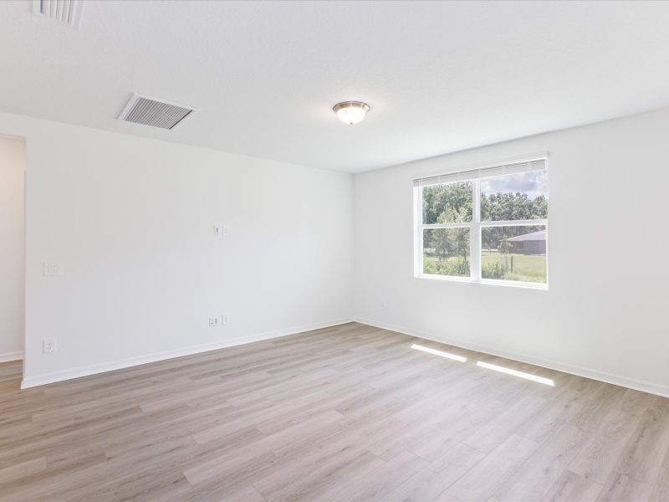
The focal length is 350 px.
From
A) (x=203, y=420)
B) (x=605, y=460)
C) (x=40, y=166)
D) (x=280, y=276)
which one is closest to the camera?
(x=605, y=460)

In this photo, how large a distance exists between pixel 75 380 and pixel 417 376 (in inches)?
132

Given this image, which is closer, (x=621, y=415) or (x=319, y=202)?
(x=621, y=415)

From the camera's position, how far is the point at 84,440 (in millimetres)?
2365

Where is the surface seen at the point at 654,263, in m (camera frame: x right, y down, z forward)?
(2.82, 0.11, 3.07)

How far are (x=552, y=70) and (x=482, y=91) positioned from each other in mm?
466

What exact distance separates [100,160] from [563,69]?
13.7 ft

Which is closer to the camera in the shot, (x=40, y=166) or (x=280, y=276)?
(x=40, y=166)

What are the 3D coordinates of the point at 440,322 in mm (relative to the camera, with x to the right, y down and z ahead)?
(1425, 963, 4691)

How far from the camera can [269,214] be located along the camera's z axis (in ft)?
16.1

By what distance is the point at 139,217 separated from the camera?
12.6ft

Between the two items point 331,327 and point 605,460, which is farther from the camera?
point 331,327

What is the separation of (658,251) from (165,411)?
438cm

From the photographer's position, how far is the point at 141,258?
3.86 m

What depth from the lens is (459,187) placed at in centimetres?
456

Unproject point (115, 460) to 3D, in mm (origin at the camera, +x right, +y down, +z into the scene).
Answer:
(-1346, 1290, 2145)

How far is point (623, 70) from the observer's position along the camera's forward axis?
7.72ft

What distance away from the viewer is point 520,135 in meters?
3.78

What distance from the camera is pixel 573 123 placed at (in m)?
3.36

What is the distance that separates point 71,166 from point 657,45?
4747mm

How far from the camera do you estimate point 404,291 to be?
16.9 ft

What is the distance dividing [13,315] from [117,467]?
10.6ft

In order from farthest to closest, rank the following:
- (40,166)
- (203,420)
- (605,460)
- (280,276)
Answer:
(280,276)
(40,166)
(203,420)
(605,460)
